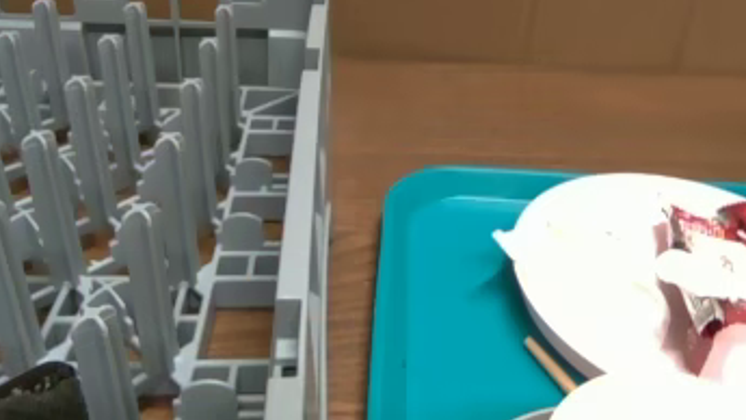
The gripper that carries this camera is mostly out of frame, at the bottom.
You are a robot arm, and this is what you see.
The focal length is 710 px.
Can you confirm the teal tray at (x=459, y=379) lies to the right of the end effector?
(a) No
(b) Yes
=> b
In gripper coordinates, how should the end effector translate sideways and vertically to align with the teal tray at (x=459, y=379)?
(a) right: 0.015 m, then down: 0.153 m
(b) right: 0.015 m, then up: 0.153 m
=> a
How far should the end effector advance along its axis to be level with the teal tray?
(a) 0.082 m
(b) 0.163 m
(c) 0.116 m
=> b
